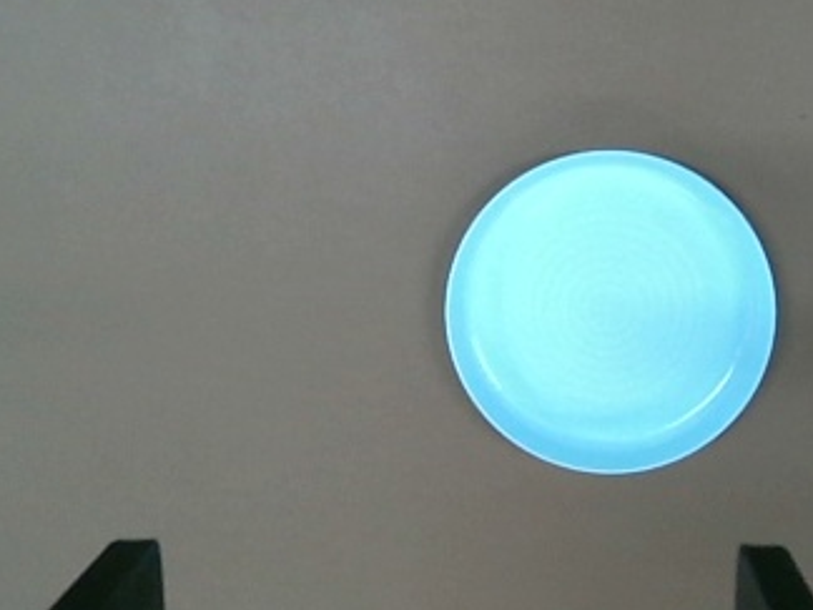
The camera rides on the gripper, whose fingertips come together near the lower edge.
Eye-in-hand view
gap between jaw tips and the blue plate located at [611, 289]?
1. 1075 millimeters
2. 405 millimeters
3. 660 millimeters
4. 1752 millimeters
2.
